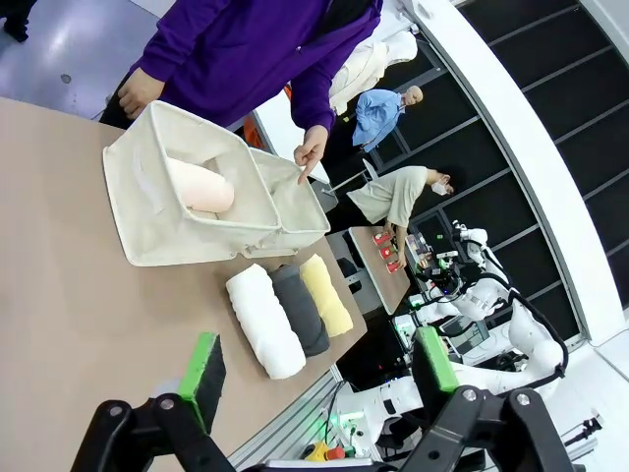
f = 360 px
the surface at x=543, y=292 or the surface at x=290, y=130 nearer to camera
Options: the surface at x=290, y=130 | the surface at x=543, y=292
the surface at x=290, y=130
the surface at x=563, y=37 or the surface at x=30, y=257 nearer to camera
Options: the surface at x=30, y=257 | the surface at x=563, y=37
the surface at x=30, y=257
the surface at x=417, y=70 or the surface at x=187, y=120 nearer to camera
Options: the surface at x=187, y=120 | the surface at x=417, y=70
the surface at x=187, y=120
